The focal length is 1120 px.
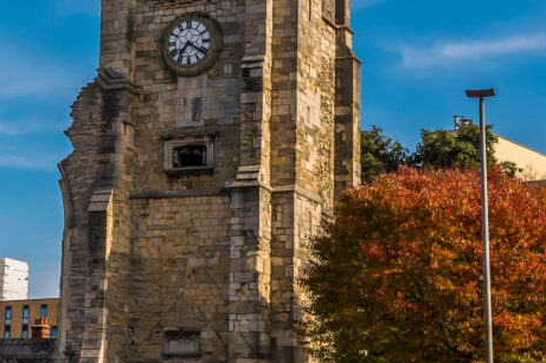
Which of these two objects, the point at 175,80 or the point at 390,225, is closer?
the point at 390,225

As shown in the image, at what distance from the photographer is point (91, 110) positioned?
39475mm

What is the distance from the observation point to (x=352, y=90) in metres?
41.0

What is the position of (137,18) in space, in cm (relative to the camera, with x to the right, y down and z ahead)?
(-468, -568, 3859)

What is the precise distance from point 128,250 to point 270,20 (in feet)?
29.0

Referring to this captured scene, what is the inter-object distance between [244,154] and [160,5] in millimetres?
6649

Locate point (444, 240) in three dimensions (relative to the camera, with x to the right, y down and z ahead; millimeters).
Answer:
(4271, 1472, 28570)

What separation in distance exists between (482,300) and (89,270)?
13.3m

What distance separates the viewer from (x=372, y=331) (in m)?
29.7

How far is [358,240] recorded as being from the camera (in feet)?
102

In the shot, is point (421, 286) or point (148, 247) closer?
point (421, 286)

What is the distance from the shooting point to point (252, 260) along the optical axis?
1342 inches

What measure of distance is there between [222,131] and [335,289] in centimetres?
761

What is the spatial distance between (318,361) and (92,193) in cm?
901

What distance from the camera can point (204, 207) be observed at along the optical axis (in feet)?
119

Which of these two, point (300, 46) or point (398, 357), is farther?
point (300, 46)

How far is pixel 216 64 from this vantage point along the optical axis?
122 ft

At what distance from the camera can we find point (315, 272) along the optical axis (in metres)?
32.9

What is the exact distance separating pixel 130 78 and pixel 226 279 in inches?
310

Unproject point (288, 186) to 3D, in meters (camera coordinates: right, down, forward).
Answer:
(0.48, 0.15, 35.66)

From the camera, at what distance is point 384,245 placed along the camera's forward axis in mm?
29428
